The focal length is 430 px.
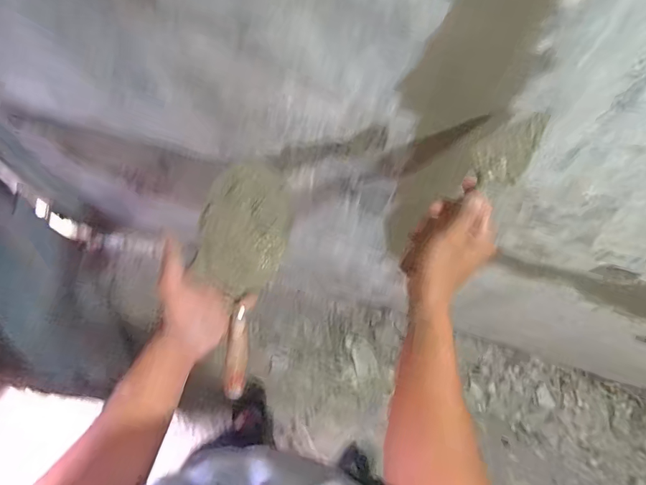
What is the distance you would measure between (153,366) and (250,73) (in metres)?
0.434

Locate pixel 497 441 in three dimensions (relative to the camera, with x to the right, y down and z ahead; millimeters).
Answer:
(556, 636, 1365)

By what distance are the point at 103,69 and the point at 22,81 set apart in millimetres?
278

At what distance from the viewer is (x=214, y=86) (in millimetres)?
700

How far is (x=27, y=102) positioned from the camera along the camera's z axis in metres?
0.950

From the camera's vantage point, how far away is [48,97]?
92.0cm

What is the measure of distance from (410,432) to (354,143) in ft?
1.480

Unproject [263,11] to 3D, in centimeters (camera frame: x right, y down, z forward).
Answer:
(-7.2, -28.3, 52.2)

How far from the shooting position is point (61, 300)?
104.6 cm

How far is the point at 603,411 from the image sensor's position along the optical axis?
138.0 centimetres

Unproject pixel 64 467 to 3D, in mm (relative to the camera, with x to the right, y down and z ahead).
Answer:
(-235, 205, 389)

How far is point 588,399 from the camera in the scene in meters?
1.386

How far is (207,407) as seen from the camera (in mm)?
1379

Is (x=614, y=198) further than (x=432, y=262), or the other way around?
(x=614, y=198)

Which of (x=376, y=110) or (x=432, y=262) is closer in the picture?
(x=432, y=262)

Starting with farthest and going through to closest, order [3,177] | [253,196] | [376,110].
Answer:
[3,177] → [376,110] → [253,196]

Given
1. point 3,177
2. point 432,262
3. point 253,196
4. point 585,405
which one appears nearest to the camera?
point 432,262

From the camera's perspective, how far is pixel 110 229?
1.629m

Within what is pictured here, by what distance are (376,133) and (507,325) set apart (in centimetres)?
105.2

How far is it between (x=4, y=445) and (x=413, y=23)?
1.762 meters

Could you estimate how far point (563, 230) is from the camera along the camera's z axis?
0.736 m

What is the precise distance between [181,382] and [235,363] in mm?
63

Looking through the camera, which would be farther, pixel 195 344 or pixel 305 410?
pixel 305 410
